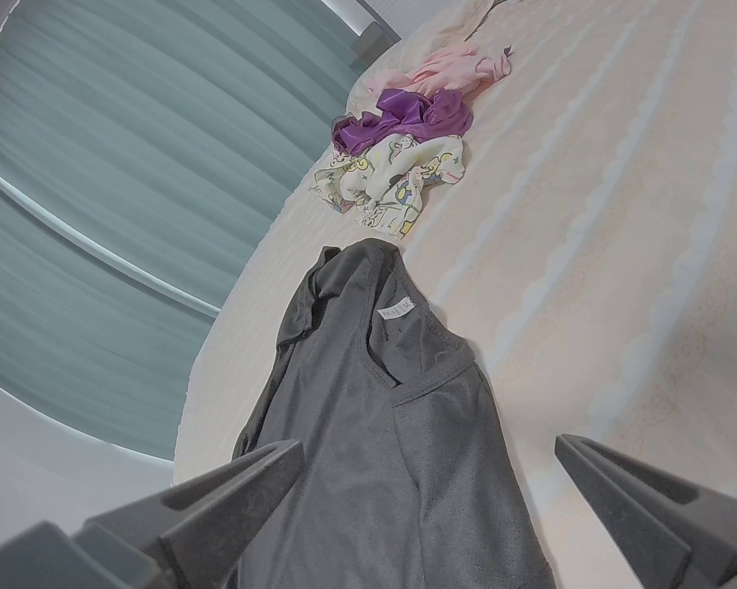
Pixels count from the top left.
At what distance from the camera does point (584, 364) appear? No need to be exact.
Somewhere near 5 in.
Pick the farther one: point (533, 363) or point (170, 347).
It would be point (170, 347).
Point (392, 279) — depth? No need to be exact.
Close to 11 in.
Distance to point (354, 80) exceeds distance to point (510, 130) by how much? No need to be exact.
Roughly 45 in farther from the camera.
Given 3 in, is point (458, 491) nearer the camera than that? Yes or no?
no
